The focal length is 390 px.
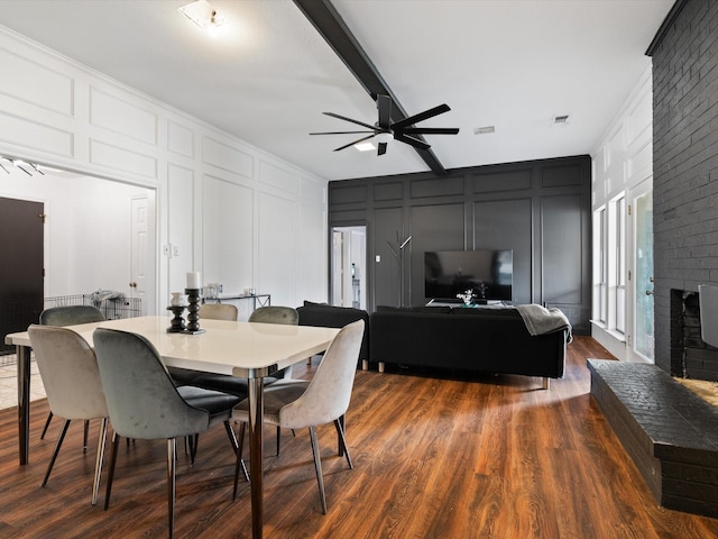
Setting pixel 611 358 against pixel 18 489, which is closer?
pixel 18 489

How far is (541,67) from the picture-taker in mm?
3619

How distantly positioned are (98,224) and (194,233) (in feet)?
7.16

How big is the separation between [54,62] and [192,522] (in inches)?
152

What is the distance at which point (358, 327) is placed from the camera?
1.82m

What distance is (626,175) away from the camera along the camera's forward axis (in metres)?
4.37

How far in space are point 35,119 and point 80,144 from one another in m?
0.38

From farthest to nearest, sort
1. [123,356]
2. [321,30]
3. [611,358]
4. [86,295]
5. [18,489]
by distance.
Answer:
[86,295]
[611,358]
[321,30]
[18,489]
[123,356]

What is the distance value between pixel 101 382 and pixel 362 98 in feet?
11.8

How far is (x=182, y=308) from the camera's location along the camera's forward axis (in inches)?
91.4

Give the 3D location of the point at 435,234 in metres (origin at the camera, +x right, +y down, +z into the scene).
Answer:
(1.48, -0.68, 7.55)

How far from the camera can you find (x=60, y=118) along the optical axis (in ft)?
11.3

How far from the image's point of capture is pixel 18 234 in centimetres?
550

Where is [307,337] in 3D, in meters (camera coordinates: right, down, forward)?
(-0.28, 0.37, 2.11)

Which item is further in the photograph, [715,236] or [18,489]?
[715,236]

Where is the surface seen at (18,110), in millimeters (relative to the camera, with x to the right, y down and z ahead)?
(-2745, -1280, 3158)

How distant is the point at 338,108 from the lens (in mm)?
4480

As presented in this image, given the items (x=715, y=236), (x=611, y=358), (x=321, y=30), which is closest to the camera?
(x=715, y=236)

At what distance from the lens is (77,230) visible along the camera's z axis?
6.19 m

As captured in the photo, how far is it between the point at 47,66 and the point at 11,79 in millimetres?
330

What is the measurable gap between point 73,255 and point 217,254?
2.75 m

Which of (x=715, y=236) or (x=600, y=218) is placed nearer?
(x=715, y=236)

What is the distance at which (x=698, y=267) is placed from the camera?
2592 mm
